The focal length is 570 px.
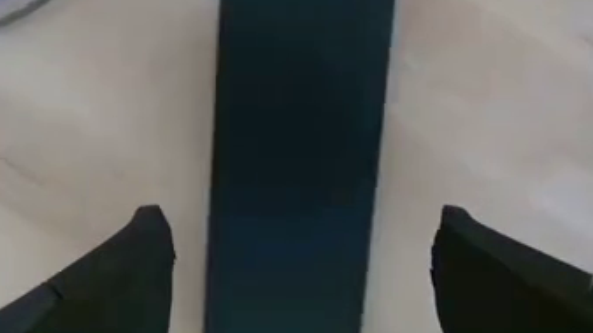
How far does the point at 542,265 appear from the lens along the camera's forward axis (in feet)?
0.276

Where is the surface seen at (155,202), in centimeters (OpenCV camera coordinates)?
(-4.5, 1.1, 17.9)

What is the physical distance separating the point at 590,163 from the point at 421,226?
0.189 feet

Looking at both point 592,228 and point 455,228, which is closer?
point 455,228

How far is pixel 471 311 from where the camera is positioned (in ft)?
0.299

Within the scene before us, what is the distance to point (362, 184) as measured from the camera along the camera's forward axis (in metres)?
0.180

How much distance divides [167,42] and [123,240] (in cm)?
9.9

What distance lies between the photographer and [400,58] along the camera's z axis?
177 millimetres

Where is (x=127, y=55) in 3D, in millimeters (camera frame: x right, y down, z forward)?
(-52, -34, 169)

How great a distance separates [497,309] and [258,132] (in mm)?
104

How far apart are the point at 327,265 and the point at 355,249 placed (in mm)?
10

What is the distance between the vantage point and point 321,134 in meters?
0.176

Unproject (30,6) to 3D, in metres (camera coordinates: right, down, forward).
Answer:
(-0.081, -0.049, 0.164)

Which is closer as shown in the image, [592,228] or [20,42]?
[20,42]

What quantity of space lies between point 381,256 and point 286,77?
67 mm

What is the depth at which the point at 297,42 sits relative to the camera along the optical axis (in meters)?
0.170

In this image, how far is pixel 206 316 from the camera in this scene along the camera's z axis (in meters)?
0.186

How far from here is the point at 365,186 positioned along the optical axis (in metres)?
0.180

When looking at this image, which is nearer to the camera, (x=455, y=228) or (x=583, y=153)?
(x=455, y=228)

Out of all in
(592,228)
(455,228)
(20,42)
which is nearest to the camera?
(455,228)

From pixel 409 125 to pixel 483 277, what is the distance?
0.327 feet

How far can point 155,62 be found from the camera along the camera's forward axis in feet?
0.558

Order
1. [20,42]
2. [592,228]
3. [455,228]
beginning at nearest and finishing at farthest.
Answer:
[455,228], [20,42], [592,228]
